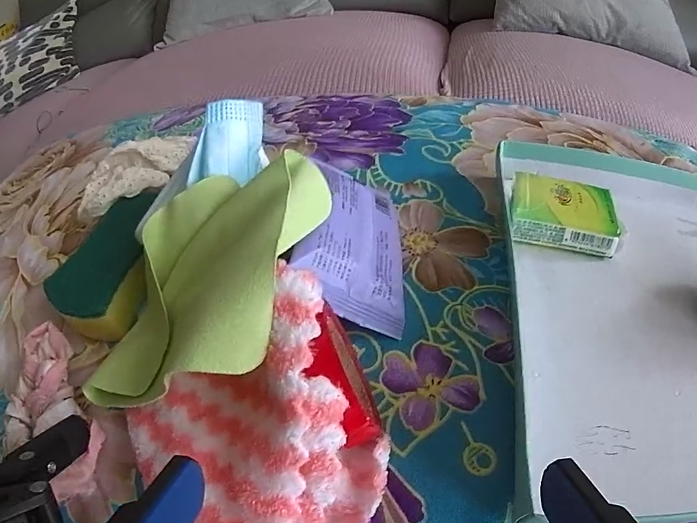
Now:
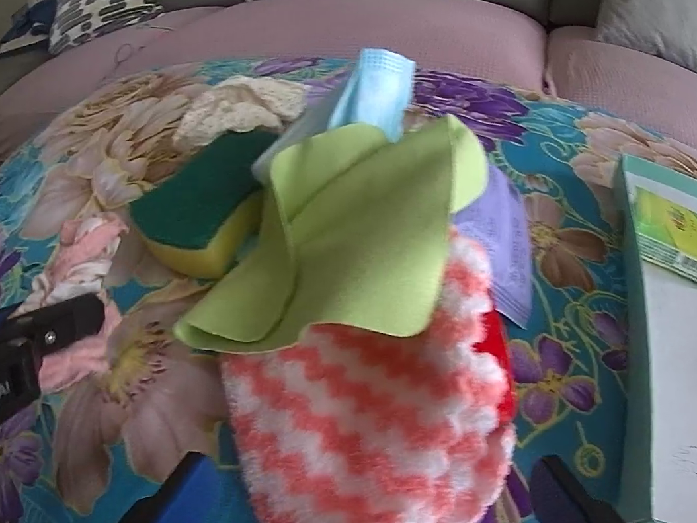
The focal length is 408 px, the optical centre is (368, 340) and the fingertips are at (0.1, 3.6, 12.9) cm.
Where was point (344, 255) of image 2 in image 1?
[198, 305]
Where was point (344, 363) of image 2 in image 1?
[218, 402]
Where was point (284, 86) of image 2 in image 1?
[170, 143]
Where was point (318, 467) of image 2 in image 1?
[204, 498]
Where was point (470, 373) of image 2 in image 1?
[303, 397]
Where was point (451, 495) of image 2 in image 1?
[319, 511]
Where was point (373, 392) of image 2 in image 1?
[242, 425]
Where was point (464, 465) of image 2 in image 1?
[325, 482]
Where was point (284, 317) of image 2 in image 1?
[160, 369]
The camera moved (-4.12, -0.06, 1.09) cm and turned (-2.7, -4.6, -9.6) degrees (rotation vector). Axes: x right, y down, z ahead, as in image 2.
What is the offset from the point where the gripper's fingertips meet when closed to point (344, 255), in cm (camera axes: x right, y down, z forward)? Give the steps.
In image 1: (198, 305)
Lens distortion: too large to triangulate
Depth ≈ 13.6 cm
Right of the camera = (x - centre x) * depth / focal length = (344 - 368) * 13.6 / 408 = -0.8 cm
Down from the camera = (y - centre y) * depth / focal length = (255 - 340) * 13.6 / 408 = -2.8 cm
Offset = (right, down, depth) - fingertips = (-0.8, -2.8, 13.6) - (0.1, 3.6, 12.9) = (-0.9, -6.4, 0.7) cm
Would closing now pinch that exact spot? no
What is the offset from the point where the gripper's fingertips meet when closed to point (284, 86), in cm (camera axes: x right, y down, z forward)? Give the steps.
In image 1: (170, 143)
Lens distortion: too large to triangulate
Depth ≈ 24.6 cm
Right of the camera ≈ -6.0 cm
Down from the camera ≈ -18.1 cm
Offset = (right, down, depth) - fingertips = (-6.0, -18.1, 24.6) - (0.1, 3.6, 12.9) = (-6.1, -21.7, 11.7) cm
Would closing now pinch that exact spot? no
